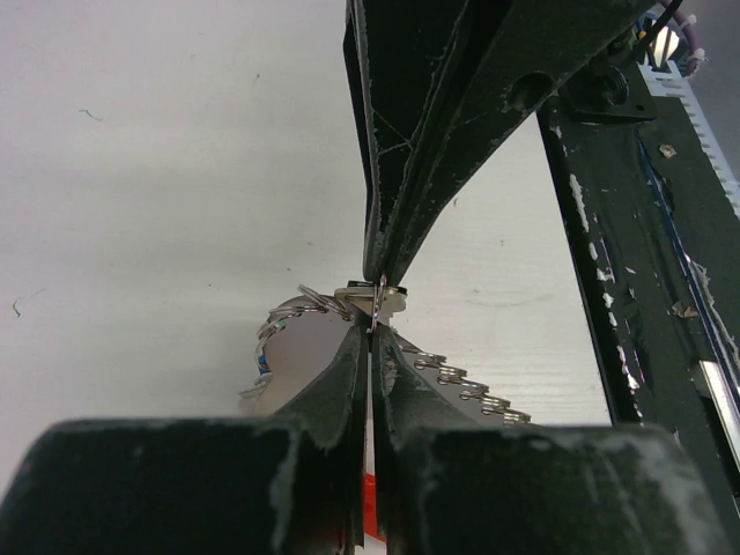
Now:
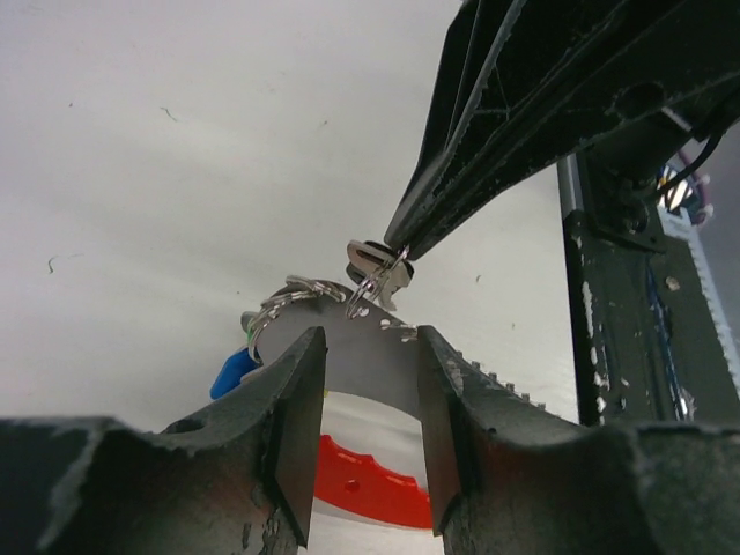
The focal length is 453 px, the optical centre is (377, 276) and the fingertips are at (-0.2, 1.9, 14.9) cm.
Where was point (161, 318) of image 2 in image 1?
[147, 334]
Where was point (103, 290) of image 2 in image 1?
[77, 320]
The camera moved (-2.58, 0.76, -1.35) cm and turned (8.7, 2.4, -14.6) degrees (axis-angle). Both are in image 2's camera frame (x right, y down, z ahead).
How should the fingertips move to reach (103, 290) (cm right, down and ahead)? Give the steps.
Same point in image 1: (77, 320)
Lens distortion: small
Without the rotation = (77, 320) rotated by (-8.7, -2.4, 14.6) degrees = (34, 309)
Disparity in x = 34 − 103 = -69 px
Pixels from centre = 34 − 377 = -343 px
Depth = (focal length × move right − pixels from centre × move ahead) ÷ disparity = (453 × (-2.58) − (-343) × (-1.35)) ÷ (-69) = (-1168.74 − 463.05) ÷ (-69) = -1631.79 ÷ (-69) = 23.6 cm
Right of the camera = (x − centre x) × depth ÷ focal length = (103 − 377) × 23.6 ÷ 453 = -14.3 cm
Down from the camera = (y − centre y) × depth ÷ focal length = (290 − 276) × 23.6 ÷ 453 = 0.7 cm
Offset = (right, down, depth) − fingertips = (-14.3, 0.7, 23.6) − (-0.2, 1.9, 14.9) = (-14.1, -1.2, 8.7) cm
Would closing now pinch that exact spot? no
